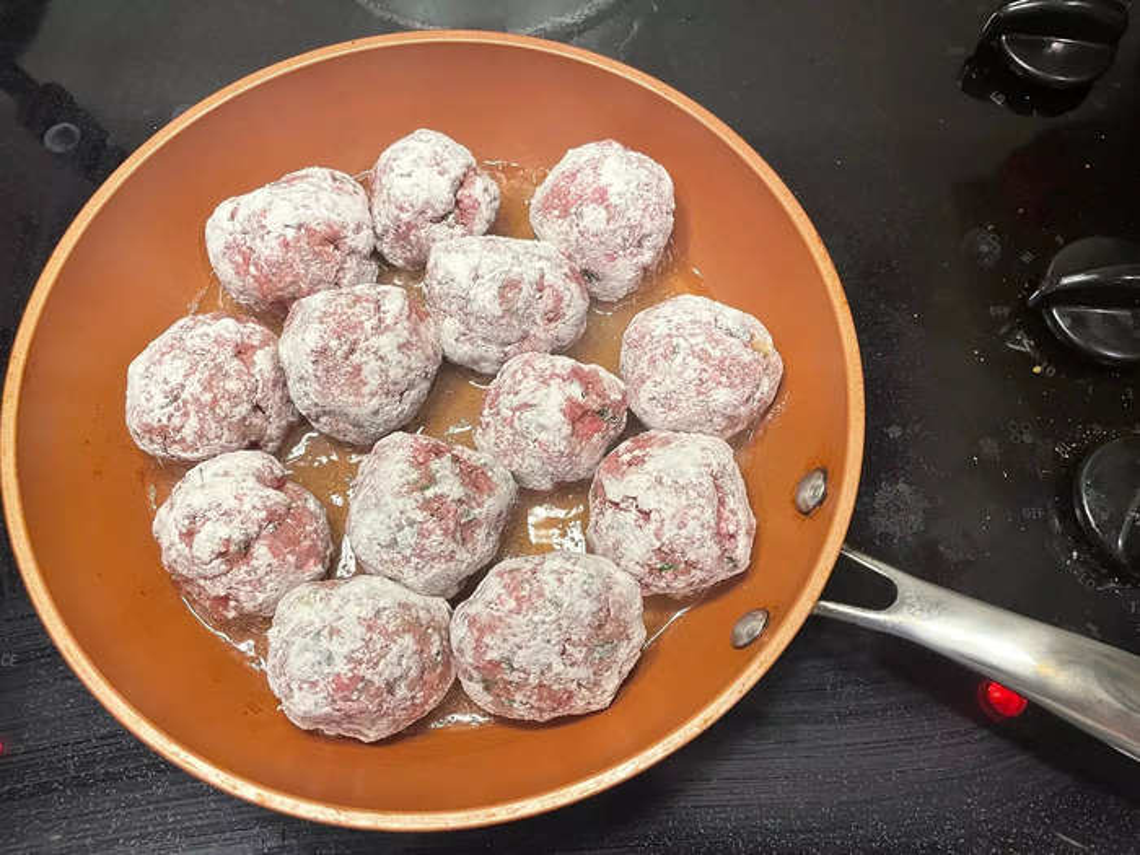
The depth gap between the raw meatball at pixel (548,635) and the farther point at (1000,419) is 10.7 centimetres.
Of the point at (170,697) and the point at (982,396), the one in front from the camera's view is the point at (170,697).
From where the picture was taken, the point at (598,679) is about 34.6 centimetres away.
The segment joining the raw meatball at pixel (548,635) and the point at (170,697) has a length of 12.4 centimetres.
